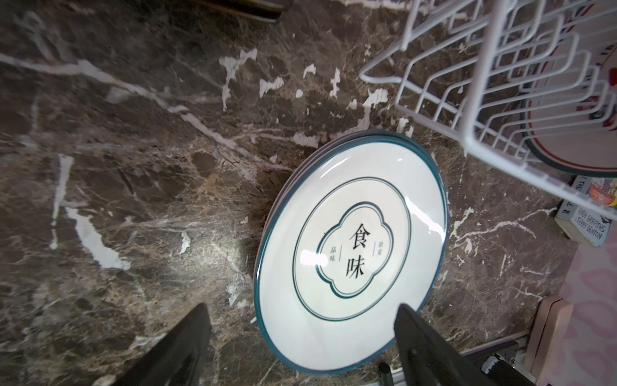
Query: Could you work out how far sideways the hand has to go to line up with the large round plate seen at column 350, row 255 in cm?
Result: Right 4.9 centimeters.
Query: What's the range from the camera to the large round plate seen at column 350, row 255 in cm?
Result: 20.2 centimeters.
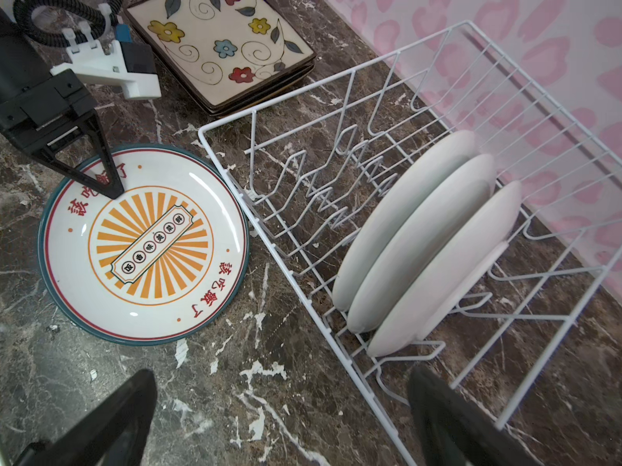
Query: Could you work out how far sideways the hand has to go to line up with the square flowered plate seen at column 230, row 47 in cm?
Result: Left 7.3 centimeters.
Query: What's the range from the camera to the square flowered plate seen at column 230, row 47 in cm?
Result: 40.1 centimeters.
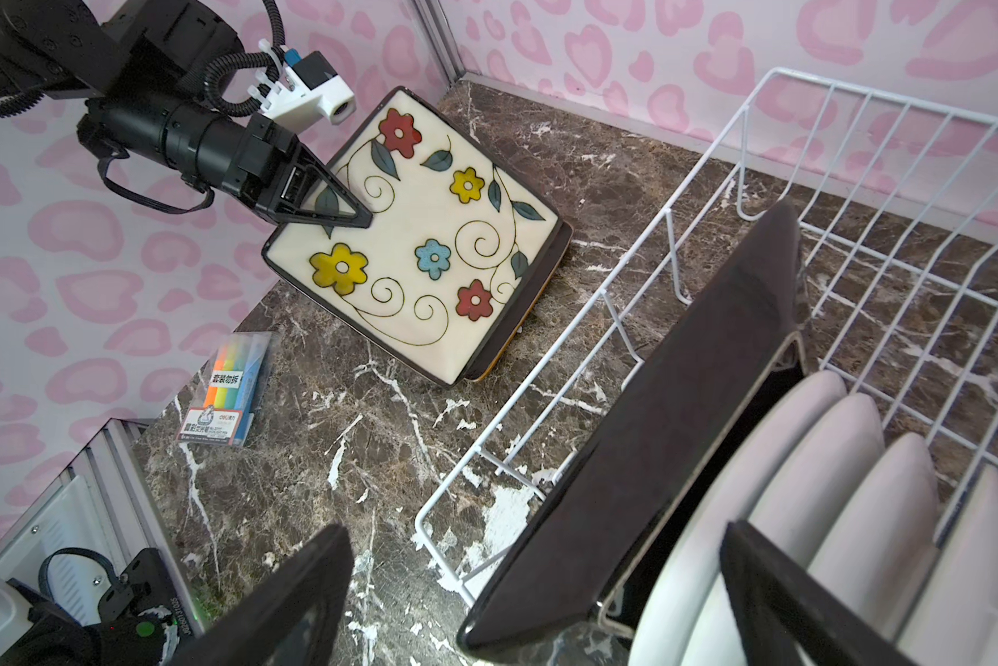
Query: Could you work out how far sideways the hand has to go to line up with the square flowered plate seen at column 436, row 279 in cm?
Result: Left 9.3 centimeters.
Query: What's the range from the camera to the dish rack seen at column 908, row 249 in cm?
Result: 35.1 centimeters.
